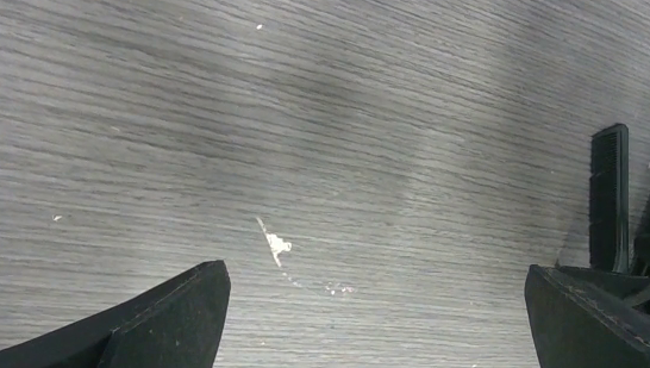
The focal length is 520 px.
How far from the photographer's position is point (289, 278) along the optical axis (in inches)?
8.53

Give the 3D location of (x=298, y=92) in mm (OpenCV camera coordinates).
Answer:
(-9, -34, 196)

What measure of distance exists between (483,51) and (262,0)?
0.301 ft

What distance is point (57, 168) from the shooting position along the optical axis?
0.18 meters

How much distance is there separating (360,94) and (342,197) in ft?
0.14

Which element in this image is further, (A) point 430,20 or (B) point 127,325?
(A) point 430,20

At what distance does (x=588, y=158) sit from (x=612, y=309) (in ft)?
0.55

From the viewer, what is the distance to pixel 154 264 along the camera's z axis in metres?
0.20

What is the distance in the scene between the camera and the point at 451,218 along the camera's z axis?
230mm

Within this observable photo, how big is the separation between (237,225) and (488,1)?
0.13m

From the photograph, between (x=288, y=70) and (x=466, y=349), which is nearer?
(x=288, y=70)

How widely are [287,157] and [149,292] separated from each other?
3.64 inches

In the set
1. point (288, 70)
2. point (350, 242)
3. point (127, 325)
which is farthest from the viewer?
point (350, 242)

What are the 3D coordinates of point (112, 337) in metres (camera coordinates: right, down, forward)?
(-0.036, 0.027, 0.092)

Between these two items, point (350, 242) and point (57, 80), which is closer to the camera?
point (57, 80)

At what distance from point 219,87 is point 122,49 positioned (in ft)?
0.11

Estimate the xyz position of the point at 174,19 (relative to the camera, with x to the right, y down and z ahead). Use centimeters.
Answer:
(-4.9, -5.4, 17.9)

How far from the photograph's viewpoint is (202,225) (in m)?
0.20

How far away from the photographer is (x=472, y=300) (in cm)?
24.7

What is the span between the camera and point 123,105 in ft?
0.60

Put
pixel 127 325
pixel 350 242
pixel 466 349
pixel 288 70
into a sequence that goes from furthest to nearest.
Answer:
pixel 466 349
pixel 350 242
pixel 288 70
pixel 127 325

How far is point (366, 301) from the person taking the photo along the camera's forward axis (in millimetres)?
230

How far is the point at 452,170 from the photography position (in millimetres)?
223
